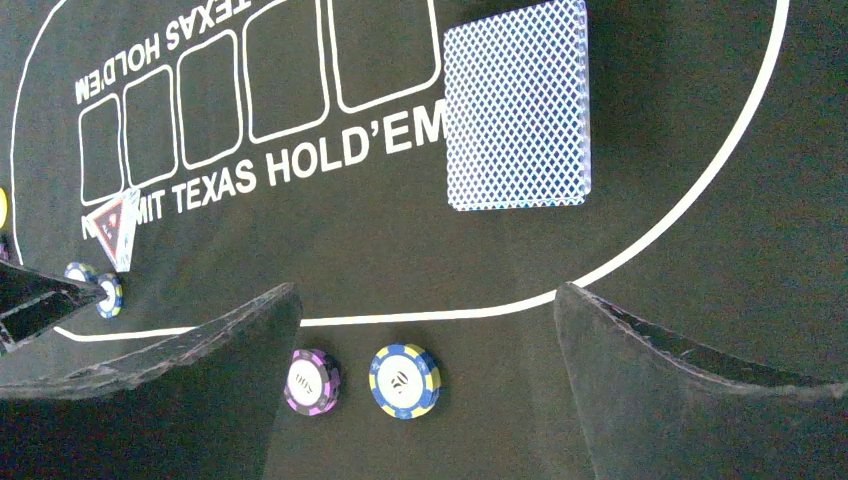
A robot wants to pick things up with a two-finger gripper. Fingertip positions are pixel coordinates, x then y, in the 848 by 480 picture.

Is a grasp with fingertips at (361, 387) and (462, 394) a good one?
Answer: Yes

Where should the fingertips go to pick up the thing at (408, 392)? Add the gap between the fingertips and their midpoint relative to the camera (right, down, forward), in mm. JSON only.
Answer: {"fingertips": [[383, 327], [433, 431]], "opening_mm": 62, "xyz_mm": [-11, 76, 237]}

